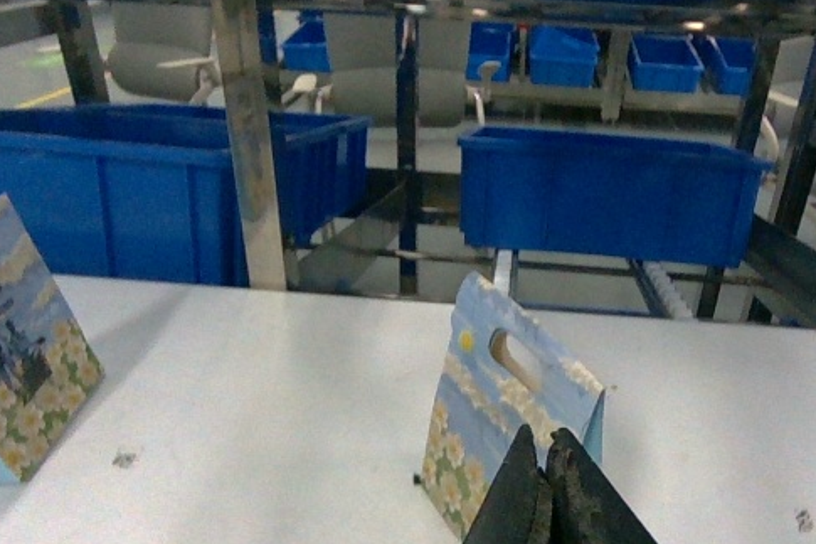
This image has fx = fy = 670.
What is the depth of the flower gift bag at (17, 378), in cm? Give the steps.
Real size ≈ 18.4 cm
Edges: (17, 213), (17, 482)
Size in the image = 482 - 213 = 269 px
Depth = focal length · real size / size in the image = 670 · 18.4 / 269 = 45.8 cm
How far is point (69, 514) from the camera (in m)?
0.427
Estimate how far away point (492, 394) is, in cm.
38.1
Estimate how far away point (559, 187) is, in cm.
103.3
